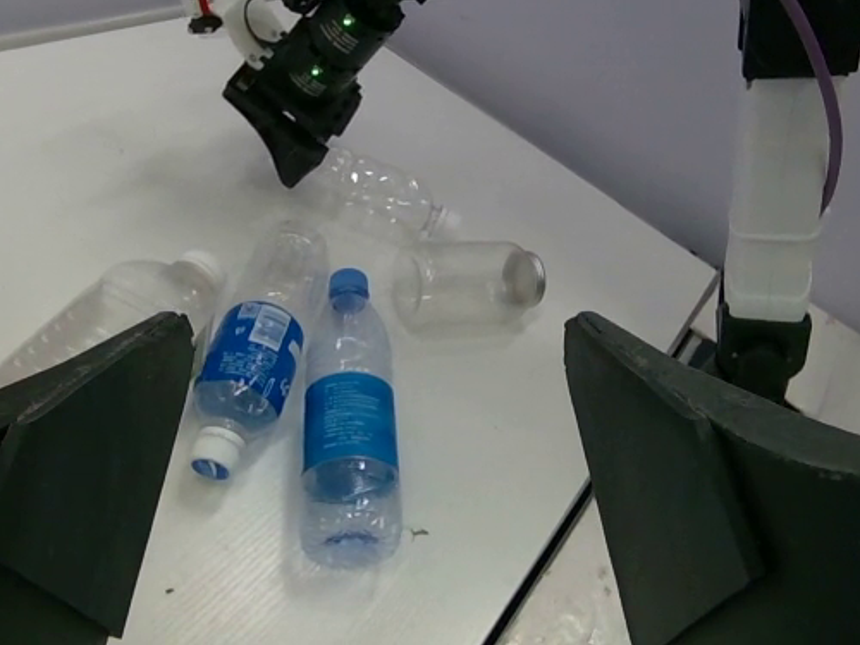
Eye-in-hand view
Question: Does the bottle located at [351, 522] measure less than 10 centimeters in width? True or false?
Answer: true

Question: Direction in the image for moving the blue cap located at [348, 281] to the bottle? Answer up or down.
Answer: down

